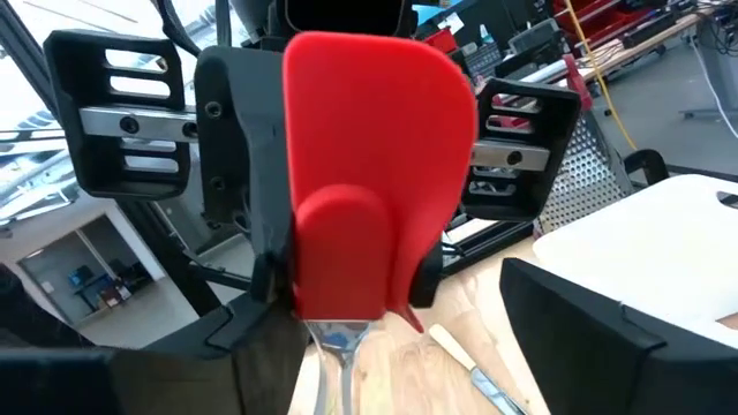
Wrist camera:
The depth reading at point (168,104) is 13.8cm.
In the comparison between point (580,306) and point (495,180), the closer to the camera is point (580,306).
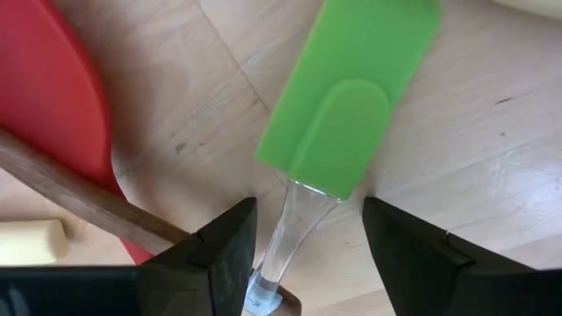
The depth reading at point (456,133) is 9.0cm.
